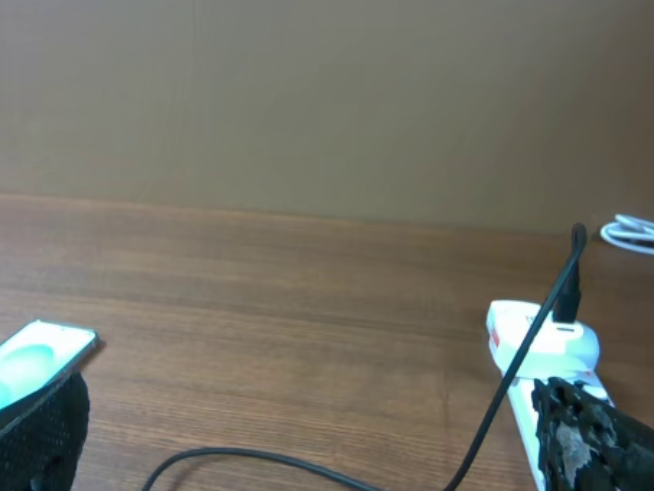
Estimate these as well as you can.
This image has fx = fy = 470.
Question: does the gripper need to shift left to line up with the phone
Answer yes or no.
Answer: yes

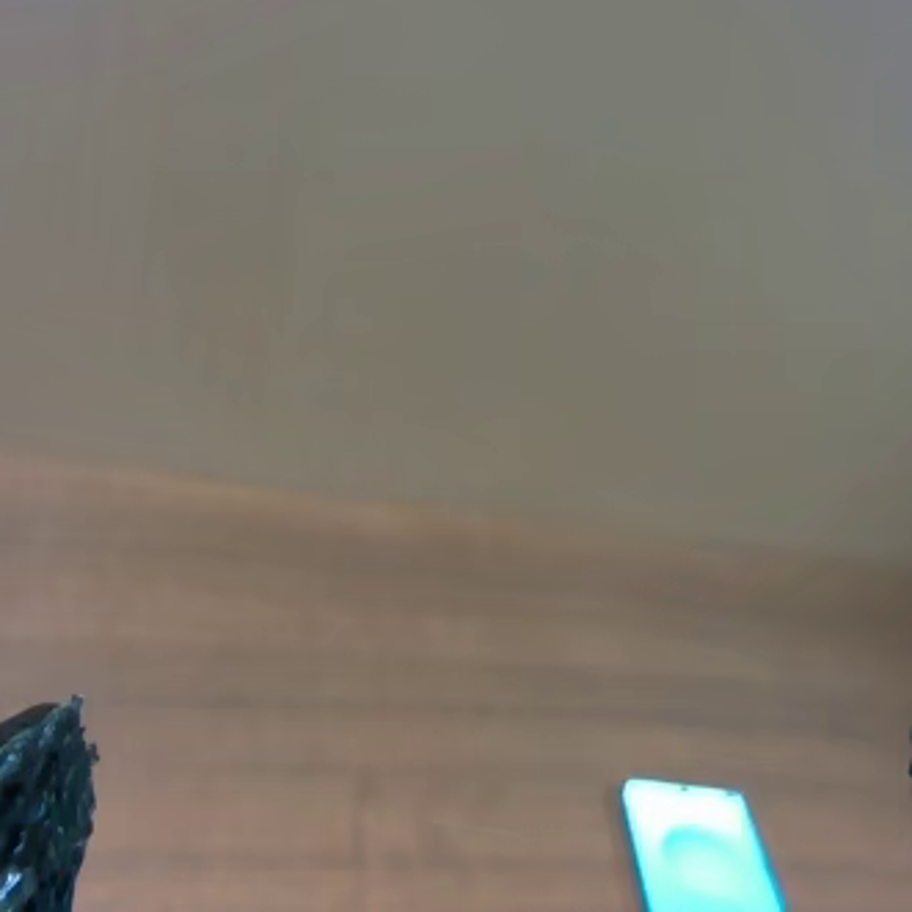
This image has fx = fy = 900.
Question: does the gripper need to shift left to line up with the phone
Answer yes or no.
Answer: no

